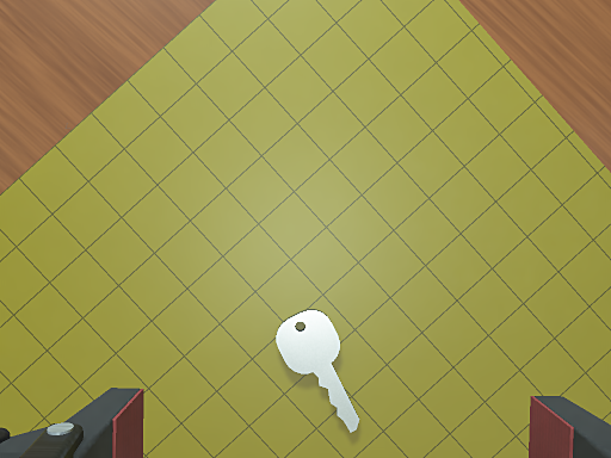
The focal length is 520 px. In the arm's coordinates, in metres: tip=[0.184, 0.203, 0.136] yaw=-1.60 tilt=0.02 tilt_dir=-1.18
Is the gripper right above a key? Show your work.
Key: at (316, 357)
Going straight down, the gripper lands at: (322, 363)
Error right in the image ≈ -0.002 m
Error up in the image ≈ 0.002 m
Image right, in the arm's axes = (cos(yaw), sin(yaw)) = (cos(-1.60), sin(-1.60)) = (-0.029, -1.000)
Image up, in the arm's axes = (-sin(yaw), cos(yaw)) = (1.000, -0.029)
Move = error right × image right + error up × image up = -0.002 × (-0.029, -1.000) + 0.002 × (1.000, -0.029) = (0.002, 0.002) m
New position = tip + move = (0.184, 0.203) + (0.002, 0.002) = (0.186, 0.205) m
Distance to move = √(0.002² + 0.002²) = 0.003 m
Lined up (within 0.02 m)? 0.003 < 0.02, so yes
